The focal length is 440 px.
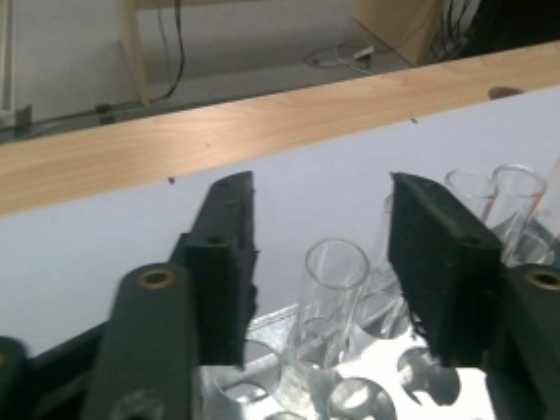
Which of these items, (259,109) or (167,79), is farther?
(167,79)

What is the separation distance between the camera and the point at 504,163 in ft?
1.057

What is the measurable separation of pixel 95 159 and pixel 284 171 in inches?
5.67

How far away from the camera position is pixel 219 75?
1.726 m

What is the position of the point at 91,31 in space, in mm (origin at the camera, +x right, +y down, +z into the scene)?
(-856, -811, 1950)

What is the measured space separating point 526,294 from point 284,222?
0.202m

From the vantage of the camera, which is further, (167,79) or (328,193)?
(167,79)

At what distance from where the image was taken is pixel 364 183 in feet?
0.969

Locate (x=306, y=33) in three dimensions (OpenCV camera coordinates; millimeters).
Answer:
(124, -841, 2056)

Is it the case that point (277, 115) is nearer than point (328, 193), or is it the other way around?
point (328, 193)

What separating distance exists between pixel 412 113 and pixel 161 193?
0.246 meters

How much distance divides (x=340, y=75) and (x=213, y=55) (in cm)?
54.2

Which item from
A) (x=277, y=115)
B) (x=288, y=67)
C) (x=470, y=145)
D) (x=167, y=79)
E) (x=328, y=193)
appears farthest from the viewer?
(x=288, y=67)

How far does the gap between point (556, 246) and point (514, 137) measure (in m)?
0.211

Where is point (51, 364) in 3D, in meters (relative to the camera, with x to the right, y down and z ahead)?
(-0.034, 0.023, 0.064)

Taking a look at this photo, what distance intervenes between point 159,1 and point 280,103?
113.4 cm

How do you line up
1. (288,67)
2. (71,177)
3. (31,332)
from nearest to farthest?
(31,332) → (71,177) → (288,67)

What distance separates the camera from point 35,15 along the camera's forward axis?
2.040 meters

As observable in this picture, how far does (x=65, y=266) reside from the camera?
0.767 ft

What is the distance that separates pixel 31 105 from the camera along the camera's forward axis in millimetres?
1511

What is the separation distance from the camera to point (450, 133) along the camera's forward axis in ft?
1.132

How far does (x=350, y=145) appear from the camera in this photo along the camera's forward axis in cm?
32.4

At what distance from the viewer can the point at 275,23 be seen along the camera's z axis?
83.07 inches
